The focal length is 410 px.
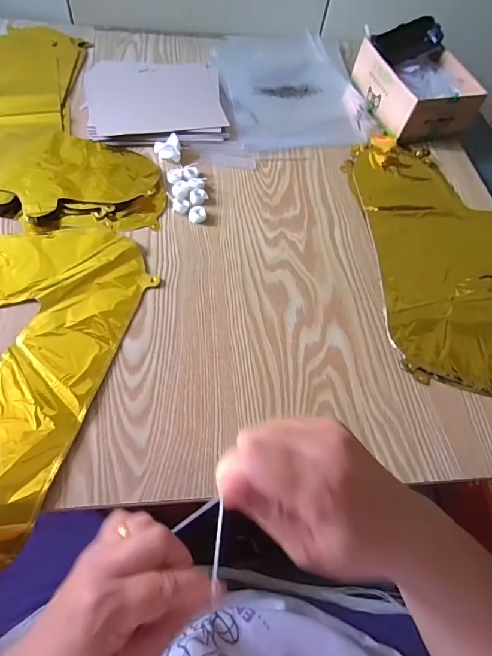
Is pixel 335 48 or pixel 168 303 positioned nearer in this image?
pixel 168 303

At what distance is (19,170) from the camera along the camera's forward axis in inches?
20.15

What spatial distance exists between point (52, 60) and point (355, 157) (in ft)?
1.718

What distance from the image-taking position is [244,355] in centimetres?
43.3

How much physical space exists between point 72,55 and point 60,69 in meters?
0.045

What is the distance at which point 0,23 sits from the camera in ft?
2.231

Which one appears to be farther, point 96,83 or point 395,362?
point 96,83

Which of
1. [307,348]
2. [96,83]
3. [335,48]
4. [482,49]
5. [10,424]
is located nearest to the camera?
[10,424]

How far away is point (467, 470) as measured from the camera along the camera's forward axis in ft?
1.323

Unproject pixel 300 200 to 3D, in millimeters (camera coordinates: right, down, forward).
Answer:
(74, -177, 566)

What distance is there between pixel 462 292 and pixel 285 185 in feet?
0.880

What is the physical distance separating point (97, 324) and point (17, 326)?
84 mm

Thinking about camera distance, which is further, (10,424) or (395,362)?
(395,362)

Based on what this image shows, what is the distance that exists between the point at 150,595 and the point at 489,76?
1188mm

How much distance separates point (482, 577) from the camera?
272 millimetres

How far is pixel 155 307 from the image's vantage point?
1.471ft

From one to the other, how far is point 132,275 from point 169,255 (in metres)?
0.053

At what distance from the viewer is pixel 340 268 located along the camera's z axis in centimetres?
51.3

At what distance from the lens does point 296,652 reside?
0.373 meters

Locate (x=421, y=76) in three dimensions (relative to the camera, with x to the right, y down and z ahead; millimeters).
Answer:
(281, -404, 667)

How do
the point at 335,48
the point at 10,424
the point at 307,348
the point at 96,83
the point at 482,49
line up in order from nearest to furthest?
the point at 10,424, the point at 307,348, the point at 96,83, the point at 335,48, the point at 482,49

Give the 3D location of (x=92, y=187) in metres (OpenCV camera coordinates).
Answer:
(-0.202, -0.185, 0.519)

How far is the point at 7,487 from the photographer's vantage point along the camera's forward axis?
1.092 ft
